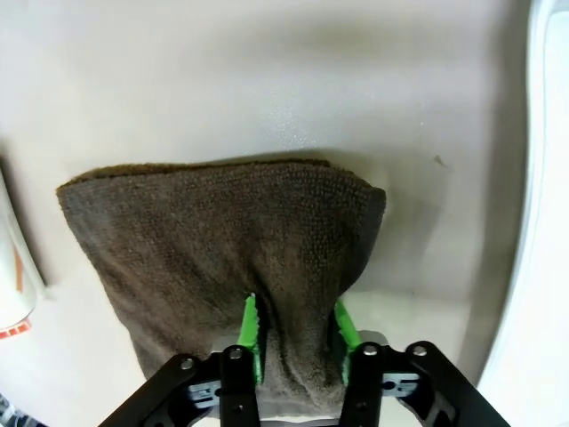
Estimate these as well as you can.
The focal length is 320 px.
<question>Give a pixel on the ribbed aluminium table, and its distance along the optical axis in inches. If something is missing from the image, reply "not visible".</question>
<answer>not visible</answer>
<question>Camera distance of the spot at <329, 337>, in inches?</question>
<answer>About 5.3 inches from the camera.</answer>
